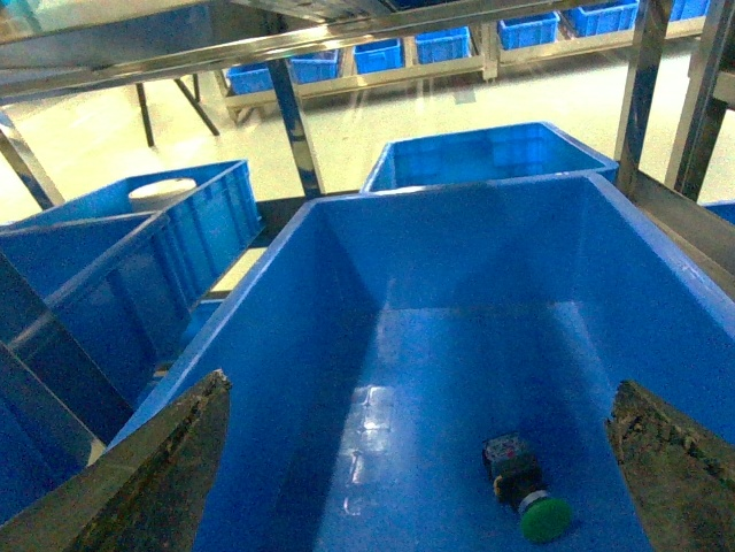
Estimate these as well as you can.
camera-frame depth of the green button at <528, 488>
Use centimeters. 34.3 cm
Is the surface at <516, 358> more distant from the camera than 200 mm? Yes
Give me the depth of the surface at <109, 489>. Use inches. 2.6 in
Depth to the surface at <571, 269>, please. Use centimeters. 57.8 cm
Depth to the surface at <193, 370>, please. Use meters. 0.307 m
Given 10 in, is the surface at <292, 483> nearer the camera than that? No
